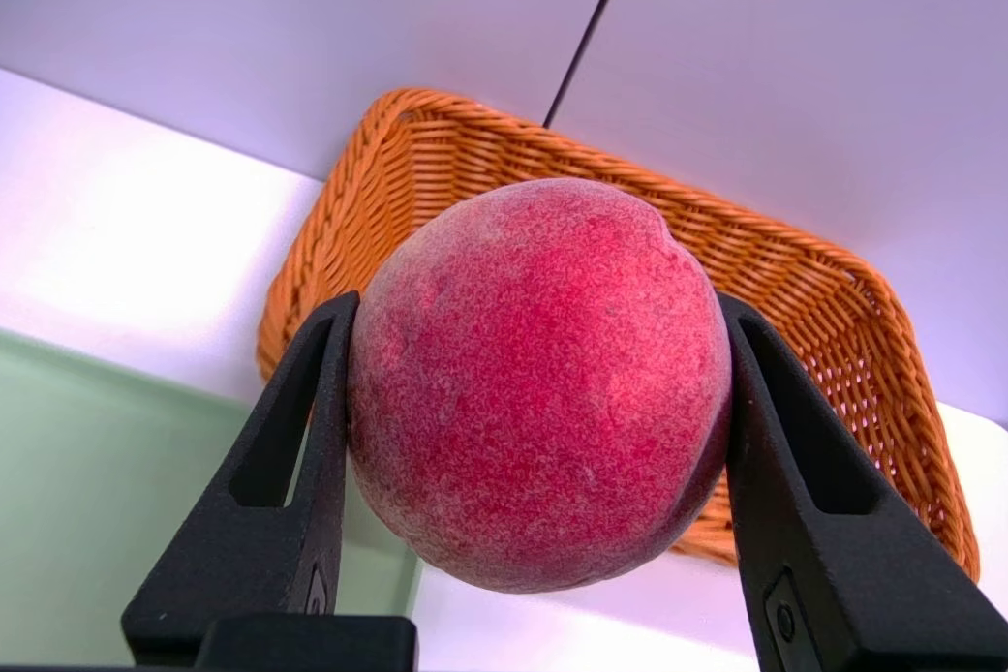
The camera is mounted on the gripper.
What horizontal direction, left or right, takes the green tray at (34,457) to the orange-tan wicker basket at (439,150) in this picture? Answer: Right.
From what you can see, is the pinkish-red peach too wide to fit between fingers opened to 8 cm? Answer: No.
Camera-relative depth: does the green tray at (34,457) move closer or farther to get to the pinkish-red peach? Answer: Closer.
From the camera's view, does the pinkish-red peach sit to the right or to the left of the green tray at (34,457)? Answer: Right.
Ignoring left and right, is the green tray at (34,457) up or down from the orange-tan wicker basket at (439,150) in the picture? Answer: Down.
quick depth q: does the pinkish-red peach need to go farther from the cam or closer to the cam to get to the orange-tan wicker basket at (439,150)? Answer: Farther.
